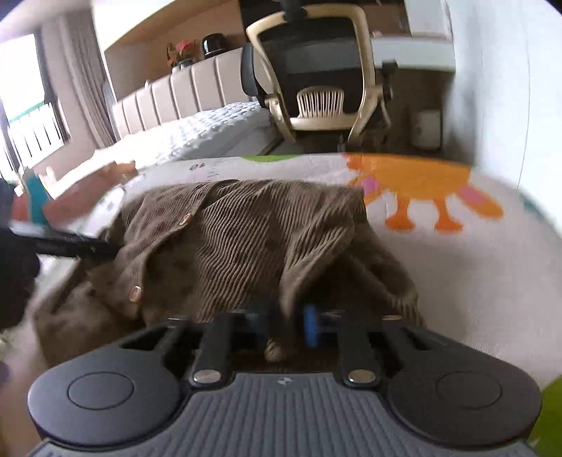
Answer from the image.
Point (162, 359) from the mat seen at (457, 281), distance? The distance is about 7.1 in.
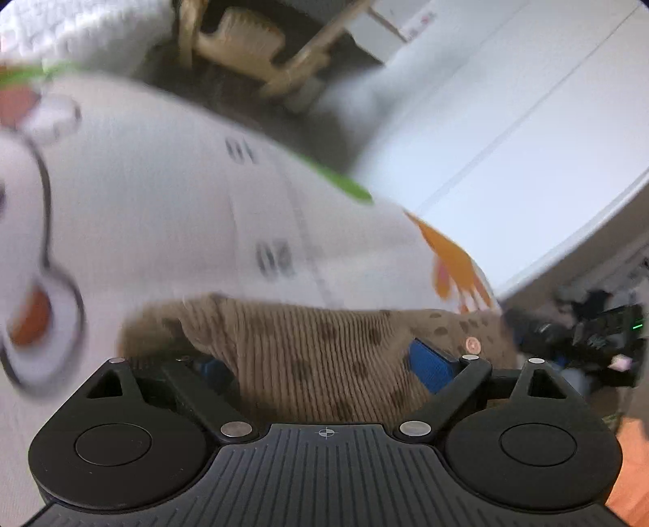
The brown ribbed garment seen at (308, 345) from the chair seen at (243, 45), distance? The distance is about 33.9 in.
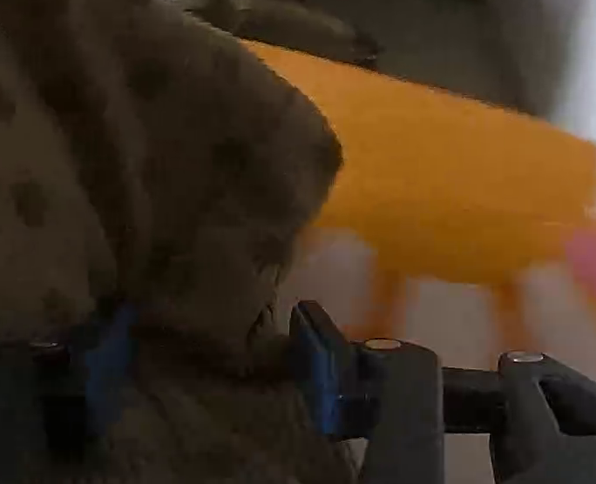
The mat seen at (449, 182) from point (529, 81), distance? The distance is about 45.1 in.
